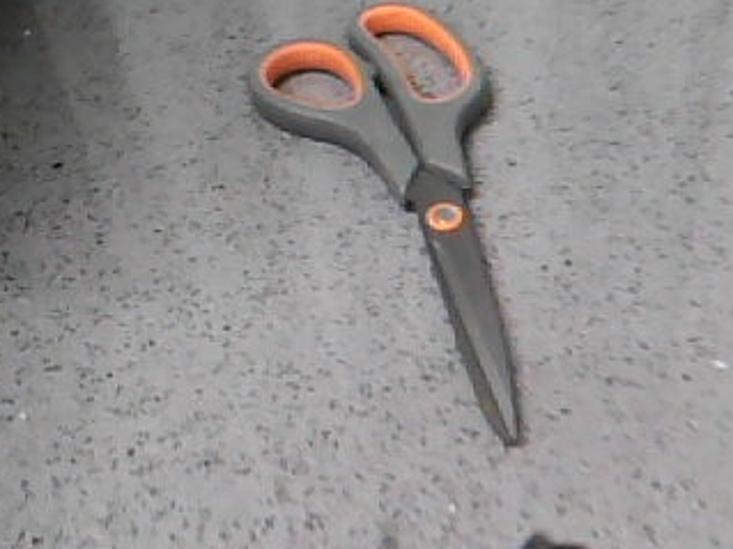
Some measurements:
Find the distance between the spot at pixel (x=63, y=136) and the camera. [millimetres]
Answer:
393 millimetres
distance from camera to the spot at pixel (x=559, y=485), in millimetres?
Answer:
277 millimetres
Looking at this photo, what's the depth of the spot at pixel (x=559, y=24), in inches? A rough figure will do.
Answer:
17 inches
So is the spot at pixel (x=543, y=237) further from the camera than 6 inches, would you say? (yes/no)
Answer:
Yes
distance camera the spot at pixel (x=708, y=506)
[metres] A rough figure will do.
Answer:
0.27 metres
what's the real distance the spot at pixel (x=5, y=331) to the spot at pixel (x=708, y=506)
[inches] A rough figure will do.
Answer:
8 inches
